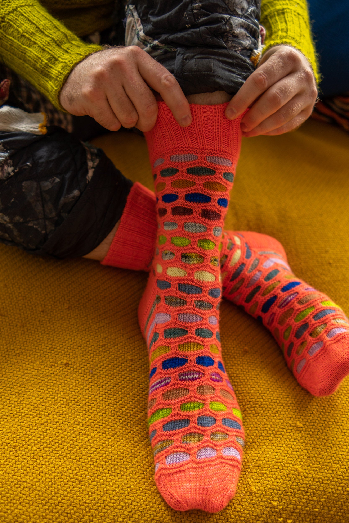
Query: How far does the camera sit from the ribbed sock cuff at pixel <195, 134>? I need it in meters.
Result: The depth is 0.505 m.
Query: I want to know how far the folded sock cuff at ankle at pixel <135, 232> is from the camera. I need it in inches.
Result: It's about 23.3 in away.
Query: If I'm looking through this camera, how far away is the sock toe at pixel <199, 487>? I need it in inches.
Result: Looks like 17.6 in.
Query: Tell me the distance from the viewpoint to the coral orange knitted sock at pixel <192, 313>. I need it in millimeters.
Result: Close to 514 mm.
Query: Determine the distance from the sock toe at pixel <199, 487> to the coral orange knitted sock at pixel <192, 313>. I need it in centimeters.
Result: Approximately 16.0 cm.
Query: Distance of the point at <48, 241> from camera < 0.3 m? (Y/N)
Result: N
